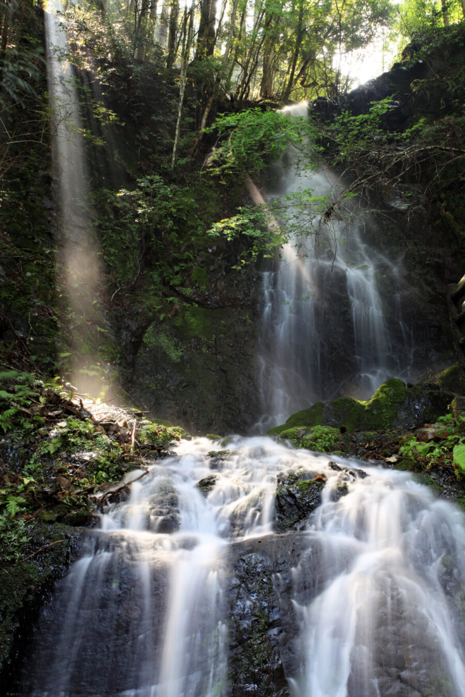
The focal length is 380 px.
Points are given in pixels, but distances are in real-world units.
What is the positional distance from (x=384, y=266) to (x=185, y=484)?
10.3 m

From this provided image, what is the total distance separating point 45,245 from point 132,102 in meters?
7.76

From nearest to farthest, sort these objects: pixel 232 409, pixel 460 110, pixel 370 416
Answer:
pixel 370 416, pixel 232 409, pixel 460 110

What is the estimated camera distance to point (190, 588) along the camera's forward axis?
3430 millimetres

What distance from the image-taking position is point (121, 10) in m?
19.8

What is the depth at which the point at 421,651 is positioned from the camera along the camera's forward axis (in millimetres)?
2977

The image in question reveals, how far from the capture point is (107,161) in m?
11.7

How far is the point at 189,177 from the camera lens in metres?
13.1

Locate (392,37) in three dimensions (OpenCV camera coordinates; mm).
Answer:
(8453, -16429, 19922)

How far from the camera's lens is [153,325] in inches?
402

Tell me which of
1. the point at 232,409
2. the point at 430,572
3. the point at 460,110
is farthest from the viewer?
the point at 460,110

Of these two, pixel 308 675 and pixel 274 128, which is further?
pixel 274 128

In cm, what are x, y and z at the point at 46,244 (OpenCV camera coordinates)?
(-424, -237, 859)

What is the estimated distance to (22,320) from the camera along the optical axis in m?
6.93

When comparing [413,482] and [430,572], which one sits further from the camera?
[413,482]

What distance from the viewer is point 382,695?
2.84m

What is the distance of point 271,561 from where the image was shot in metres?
3.58

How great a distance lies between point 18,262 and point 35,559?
20.5 feet

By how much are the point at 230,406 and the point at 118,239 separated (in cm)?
562

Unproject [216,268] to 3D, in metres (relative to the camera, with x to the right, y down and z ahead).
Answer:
(-0.48, -2.44, 11.52)

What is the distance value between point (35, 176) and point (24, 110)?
2.02 metres

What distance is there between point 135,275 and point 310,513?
8427mm

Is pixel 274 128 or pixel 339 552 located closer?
pixel 339 552
